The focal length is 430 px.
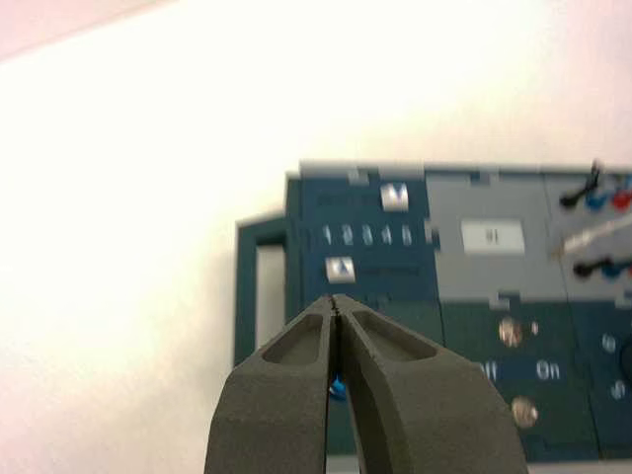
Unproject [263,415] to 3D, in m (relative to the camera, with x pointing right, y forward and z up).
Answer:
(-0.009, 0.071, -0.030)

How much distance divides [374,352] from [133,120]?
419 millimetres

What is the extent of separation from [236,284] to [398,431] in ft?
0.801

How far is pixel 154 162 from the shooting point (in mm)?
420

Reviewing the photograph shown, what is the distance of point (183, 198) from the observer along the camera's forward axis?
0.411 metres

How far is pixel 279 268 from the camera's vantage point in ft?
1.152

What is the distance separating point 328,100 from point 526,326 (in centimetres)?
29.5

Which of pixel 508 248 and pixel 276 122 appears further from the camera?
pixel 276 122

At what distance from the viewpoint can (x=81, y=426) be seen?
342 mm

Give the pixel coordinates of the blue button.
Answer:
[336, 388]

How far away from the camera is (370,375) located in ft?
0.298

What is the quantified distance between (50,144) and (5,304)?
160mm

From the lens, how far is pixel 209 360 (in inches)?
14.57

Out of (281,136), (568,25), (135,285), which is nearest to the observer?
(135,285)

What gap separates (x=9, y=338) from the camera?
356 mm

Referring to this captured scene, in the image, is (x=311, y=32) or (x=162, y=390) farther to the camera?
(x=311, y=32)

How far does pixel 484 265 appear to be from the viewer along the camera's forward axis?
1.082ft

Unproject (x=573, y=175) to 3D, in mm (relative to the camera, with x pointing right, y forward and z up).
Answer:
(216, 364, 52)
